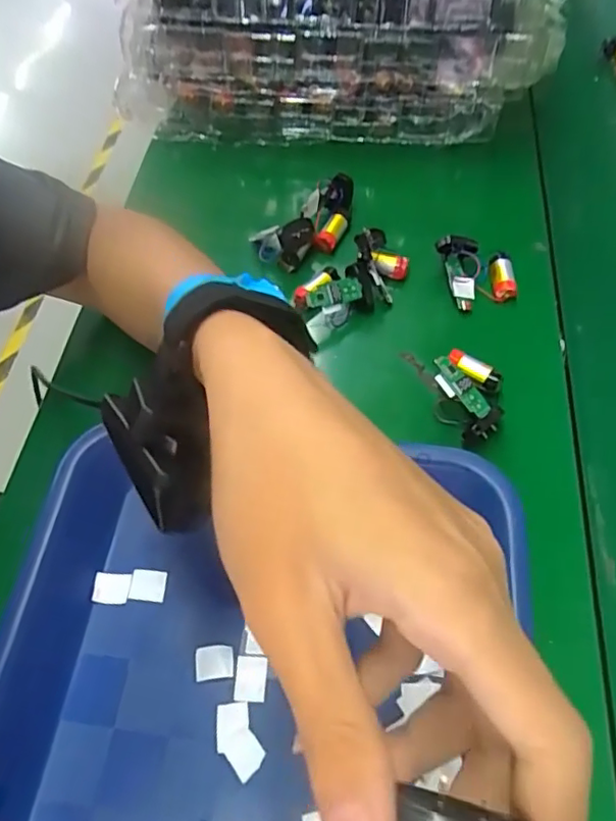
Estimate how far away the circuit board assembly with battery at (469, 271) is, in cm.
42.3
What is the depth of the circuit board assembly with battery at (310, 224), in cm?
45.0
